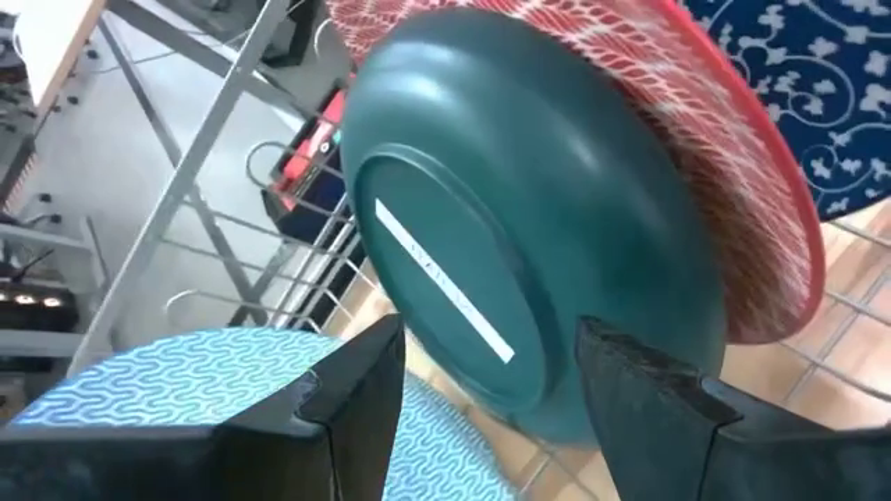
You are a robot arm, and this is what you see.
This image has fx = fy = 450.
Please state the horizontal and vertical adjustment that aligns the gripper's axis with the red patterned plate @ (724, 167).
Right: 2.2 inches, up: 1.5 inches.

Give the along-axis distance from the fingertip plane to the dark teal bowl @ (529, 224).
1.1 inches.

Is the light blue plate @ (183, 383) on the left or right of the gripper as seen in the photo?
Left.

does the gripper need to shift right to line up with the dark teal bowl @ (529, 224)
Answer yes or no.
Yes.

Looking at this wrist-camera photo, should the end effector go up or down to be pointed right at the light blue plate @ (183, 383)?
Down.

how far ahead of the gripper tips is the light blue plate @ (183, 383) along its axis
3.2 inches.

